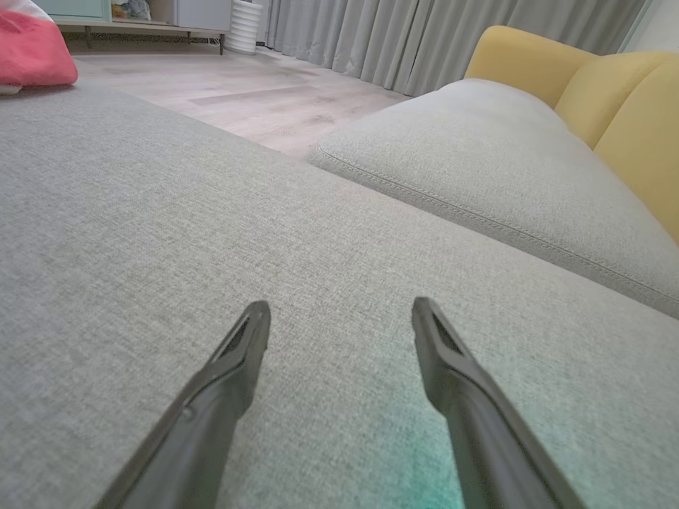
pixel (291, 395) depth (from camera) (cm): 10
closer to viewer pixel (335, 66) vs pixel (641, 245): pixel (641, 245)
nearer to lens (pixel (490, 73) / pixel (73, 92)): pixel (73, 92)
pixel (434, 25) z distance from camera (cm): 308
